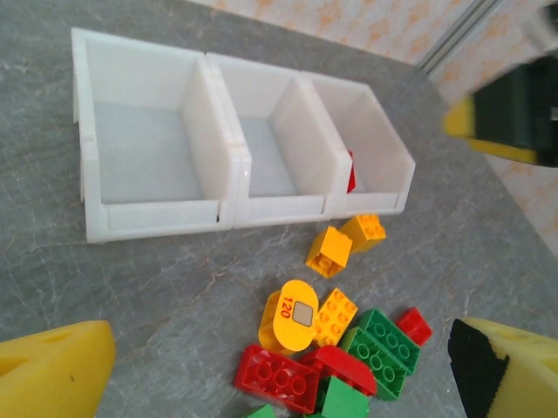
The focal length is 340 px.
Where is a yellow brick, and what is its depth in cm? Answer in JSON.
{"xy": [328, 256], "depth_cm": 34.6}
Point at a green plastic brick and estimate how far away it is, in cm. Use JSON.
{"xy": [357, 341], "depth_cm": 32.8}
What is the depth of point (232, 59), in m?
0.366
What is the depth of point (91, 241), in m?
0.259
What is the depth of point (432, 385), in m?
0.357
